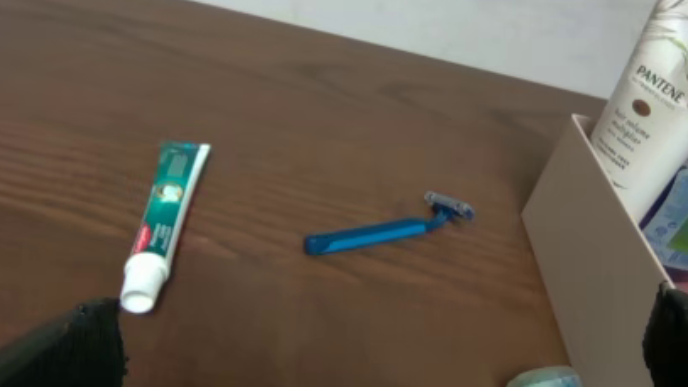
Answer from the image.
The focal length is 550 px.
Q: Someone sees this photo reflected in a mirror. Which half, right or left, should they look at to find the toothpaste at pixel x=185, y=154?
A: right
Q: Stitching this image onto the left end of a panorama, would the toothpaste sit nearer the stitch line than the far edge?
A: no
